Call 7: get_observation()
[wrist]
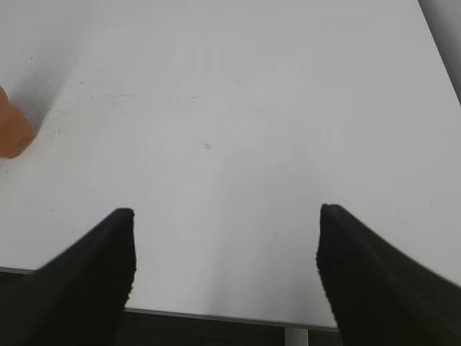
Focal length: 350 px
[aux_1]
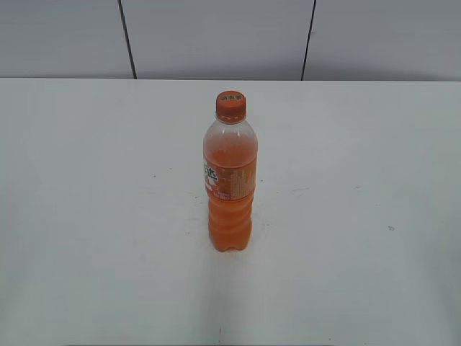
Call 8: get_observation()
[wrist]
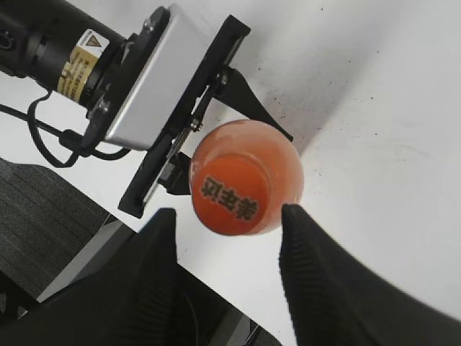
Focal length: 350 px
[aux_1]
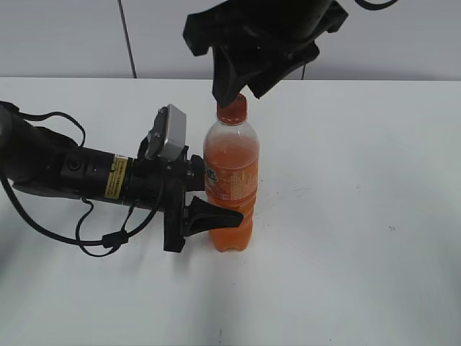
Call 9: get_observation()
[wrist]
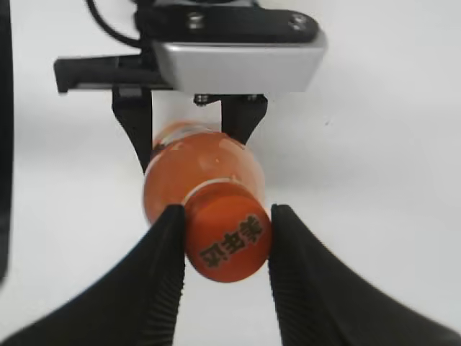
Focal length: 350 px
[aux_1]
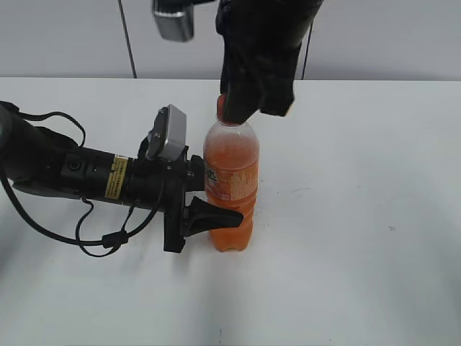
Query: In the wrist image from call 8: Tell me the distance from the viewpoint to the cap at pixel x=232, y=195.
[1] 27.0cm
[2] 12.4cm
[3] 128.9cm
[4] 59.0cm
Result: 2
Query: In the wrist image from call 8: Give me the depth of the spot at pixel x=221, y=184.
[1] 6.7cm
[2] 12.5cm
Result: 2
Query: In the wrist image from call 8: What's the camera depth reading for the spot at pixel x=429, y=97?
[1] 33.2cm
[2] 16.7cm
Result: 1
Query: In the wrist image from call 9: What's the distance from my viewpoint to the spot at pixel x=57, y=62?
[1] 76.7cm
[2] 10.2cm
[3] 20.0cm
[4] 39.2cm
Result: 3
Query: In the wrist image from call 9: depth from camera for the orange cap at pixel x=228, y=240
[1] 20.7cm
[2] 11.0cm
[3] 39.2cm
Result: 2
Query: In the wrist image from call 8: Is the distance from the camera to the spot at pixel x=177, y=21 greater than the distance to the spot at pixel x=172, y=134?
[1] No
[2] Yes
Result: 1
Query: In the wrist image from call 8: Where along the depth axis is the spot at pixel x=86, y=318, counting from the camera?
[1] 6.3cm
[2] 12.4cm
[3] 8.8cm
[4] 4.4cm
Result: 1
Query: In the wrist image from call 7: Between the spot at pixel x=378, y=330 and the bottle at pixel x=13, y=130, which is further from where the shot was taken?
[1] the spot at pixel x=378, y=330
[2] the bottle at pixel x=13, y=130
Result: 2
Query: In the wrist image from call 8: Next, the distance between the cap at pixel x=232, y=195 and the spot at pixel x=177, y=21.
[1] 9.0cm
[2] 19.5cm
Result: 1
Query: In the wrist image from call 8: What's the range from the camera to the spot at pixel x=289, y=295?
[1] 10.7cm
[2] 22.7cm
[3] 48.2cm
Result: 1
